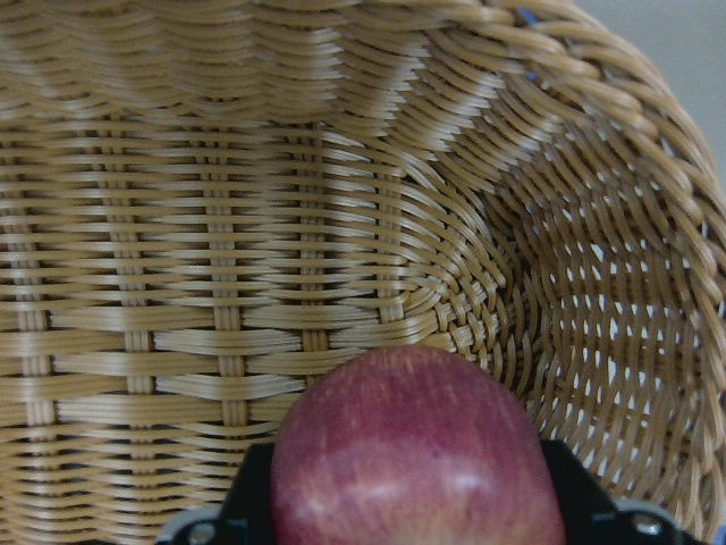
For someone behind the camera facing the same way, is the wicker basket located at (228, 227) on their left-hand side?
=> yes
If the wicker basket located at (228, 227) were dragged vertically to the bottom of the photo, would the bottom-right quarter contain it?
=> no
